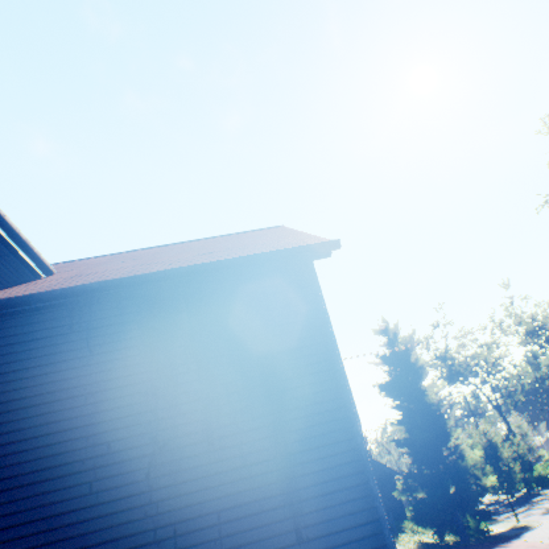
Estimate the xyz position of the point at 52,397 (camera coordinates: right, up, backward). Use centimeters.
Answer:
(-361, -202, -725)

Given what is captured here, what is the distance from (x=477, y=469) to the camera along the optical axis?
81.3 ft

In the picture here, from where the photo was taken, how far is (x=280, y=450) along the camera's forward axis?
266 inches

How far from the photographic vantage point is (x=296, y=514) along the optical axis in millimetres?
6322

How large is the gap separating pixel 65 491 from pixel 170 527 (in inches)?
65.9

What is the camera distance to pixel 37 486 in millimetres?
6606

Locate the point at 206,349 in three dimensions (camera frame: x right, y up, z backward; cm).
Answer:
(-118, -132, -761)

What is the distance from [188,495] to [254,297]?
3.40 meters

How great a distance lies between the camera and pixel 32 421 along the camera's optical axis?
7065 millimetres

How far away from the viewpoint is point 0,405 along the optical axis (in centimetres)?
720

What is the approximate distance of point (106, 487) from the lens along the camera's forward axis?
657 cm

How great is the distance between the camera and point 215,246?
11571 millimetres

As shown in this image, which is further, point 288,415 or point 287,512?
point 288,415

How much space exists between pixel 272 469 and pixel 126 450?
7.53 feet

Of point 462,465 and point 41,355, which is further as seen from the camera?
point 462,465

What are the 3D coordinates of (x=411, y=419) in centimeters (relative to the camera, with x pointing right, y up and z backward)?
(933, -982, -2829)

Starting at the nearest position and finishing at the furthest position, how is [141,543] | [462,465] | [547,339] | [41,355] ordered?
[141,543], [41,355], [462,465], [547,339]

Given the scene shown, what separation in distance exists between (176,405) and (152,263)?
12.4 feet

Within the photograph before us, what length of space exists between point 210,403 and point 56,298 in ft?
10.9

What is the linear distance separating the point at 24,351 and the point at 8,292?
1.79 meters

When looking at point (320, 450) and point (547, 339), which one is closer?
point (320, 450)

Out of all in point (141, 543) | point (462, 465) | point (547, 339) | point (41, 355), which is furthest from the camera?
point (547, 339)

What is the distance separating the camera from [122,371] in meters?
7.44
